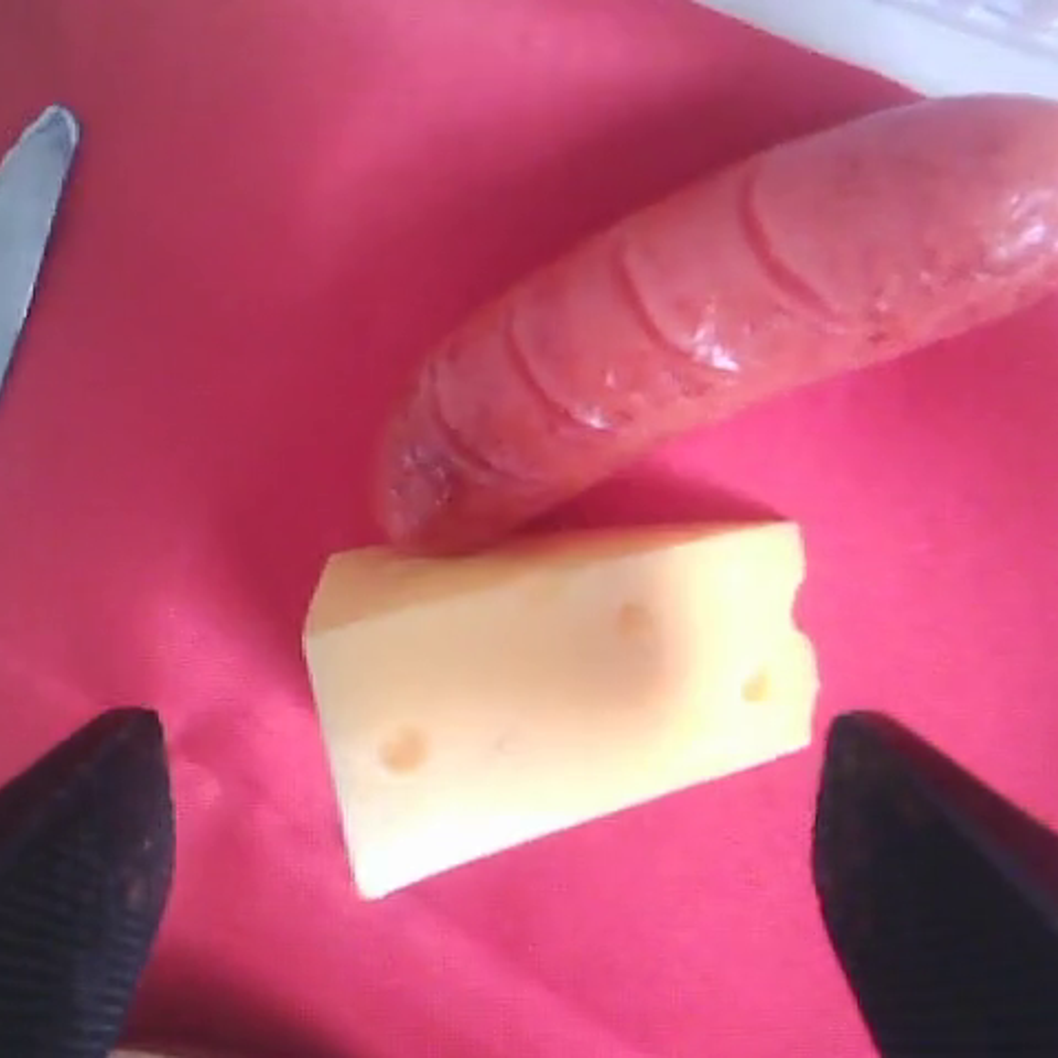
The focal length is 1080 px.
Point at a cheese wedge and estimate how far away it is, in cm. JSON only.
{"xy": [563, 695], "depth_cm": 13.5}
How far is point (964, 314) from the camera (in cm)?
12.0
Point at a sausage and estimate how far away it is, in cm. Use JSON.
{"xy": [757, 298], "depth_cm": 12.4}
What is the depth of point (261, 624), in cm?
17.4
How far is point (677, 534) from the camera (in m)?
0.147
